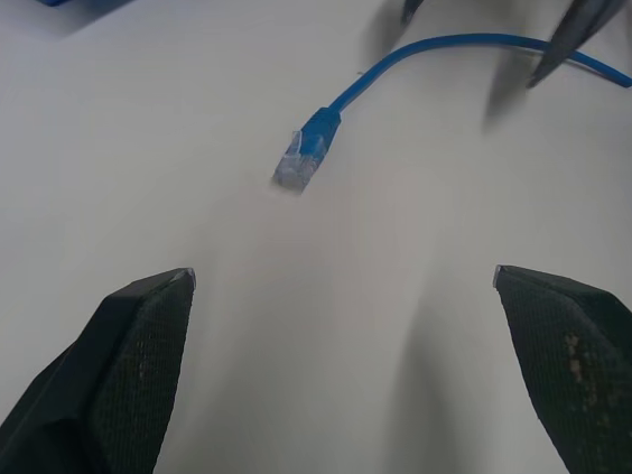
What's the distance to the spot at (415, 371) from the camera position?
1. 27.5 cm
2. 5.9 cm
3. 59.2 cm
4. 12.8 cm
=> 4
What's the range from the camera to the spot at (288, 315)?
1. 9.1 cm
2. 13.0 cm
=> 2
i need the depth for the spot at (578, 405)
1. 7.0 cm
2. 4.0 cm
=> 1
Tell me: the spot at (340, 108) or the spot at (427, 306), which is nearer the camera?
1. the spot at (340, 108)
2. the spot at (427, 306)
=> 2
